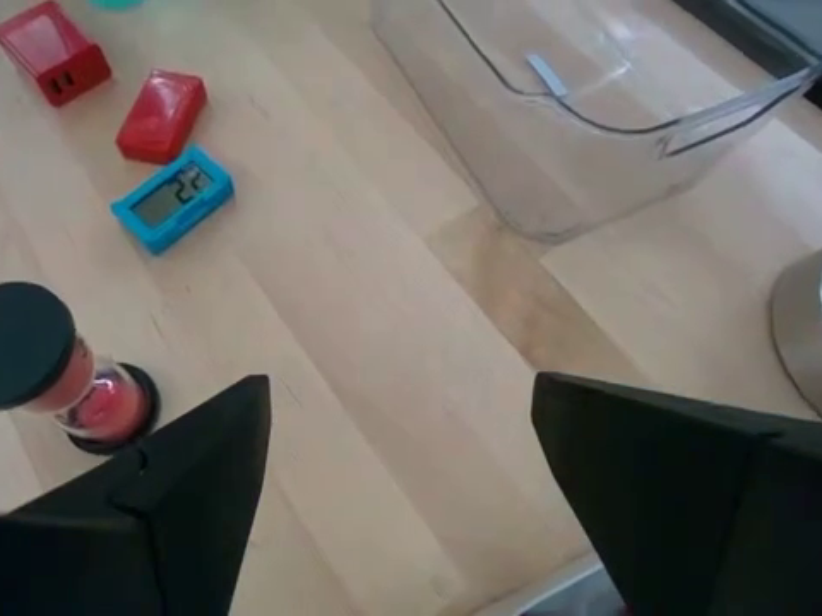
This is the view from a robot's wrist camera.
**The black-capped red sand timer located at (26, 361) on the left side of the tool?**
yep

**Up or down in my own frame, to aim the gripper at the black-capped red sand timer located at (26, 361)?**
The gripper should go down.

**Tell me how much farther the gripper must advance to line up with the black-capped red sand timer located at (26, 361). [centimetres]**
I'd say 7.3 cm.

